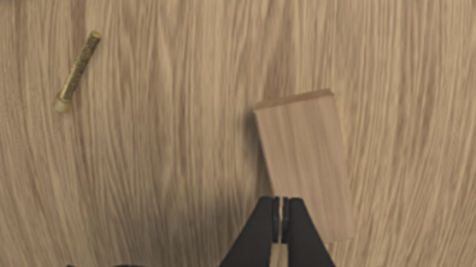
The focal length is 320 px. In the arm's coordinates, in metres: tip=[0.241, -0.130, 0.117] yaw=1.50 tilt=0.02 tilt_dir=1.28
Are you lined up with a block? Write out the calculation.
Block: pixel (309, 159)
Spot straight below the gripper: (281, 180)
Error right in the picture ≈ 0.013 m
Error up in the picture ≈ 0.012 m
Picture right, in the arm's axes = (cos(yaw), sin(yaw)) = (cos(1.50), sin(1.50)) = (0.071, 0.997)
Picture up, in the arm's axes = (-sin(yaw), cos(yaw)) = (-0.997, 0.071)
Move = error right × picture right + error up × picture up = 0.013 × (0.071, 0.997) + 0.012 × (-0.997, 0.071) = (-0.011, 0.014) m
Target = tip + move = (0.241, -0.130) + (-0.011, 0.014) = (0.230, -0.116) m
Length of the move = √((-0.011)² + 0.014²) = 0.018 m
Lined up (within 0.02 m)? 0.018 < 0.02, so yes
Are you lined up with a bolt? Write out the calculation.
Bolt: pixel (76, 73)
Spot straight below the gripper: (281, 180)
Error right in the picture ≈ -0.123 m
Error up in the picture ≈ 0.048 m
Picture right, in the arm's axes = (cos(yaw), sin(yaw)) = (cos(1.50), sin(1.50)) = (0.071, 0.997)
Picture up, in the arm's axes = (-sin(yaw), cos(yaw)) = (-0.997, 0.071)
Move = error right × picture right + error up × picture up = -0.123 × (0.071, 0.997) + 0.048 × (-0.997, 0.071) = (-0.057, -0.119) m
Target = tip + move = (0.241, -0.130) + (-0.057, -0.119) = (0.184, -0.249) m
Length of the move = √((-0.057)² + (-0.119)²) = 0.132 m
Lined up (within 0.02 m)? 0.132 ≥ 0.02, so no
